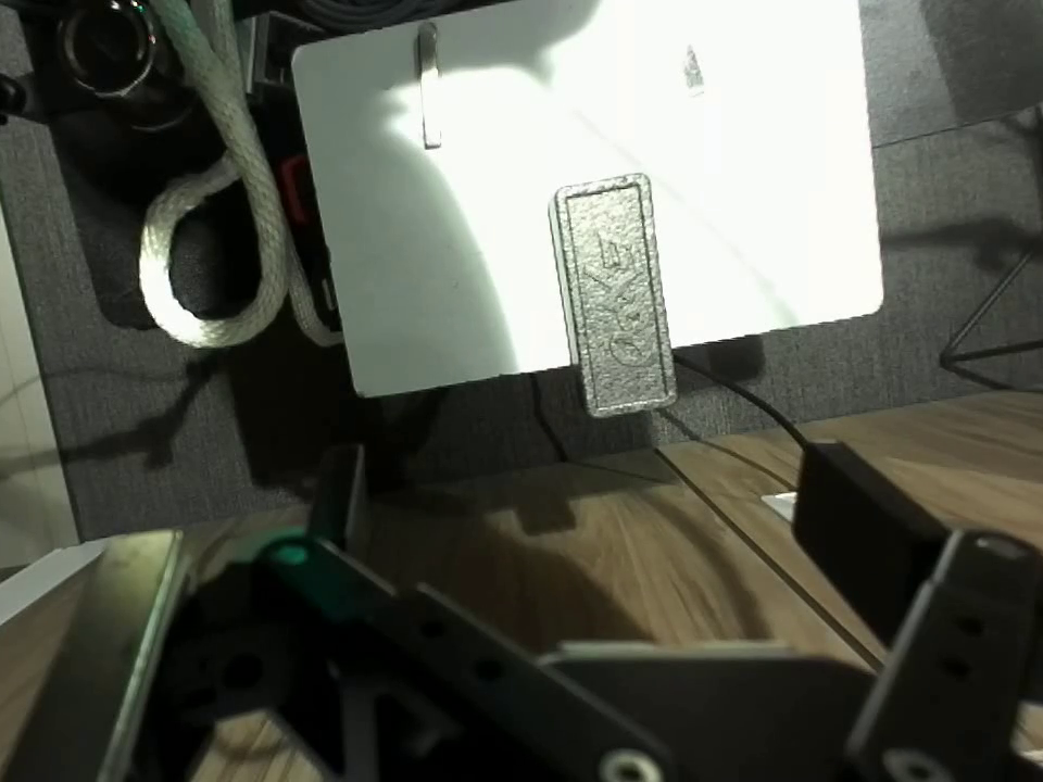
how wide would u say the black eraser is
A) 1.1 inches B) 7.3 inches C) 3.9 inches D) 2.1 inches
D
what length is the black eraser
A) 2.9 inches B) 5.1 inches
B
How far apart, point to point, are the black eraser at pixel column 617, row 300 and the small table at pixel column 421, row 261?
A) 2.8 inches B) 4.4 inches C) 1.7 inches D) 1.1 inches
B
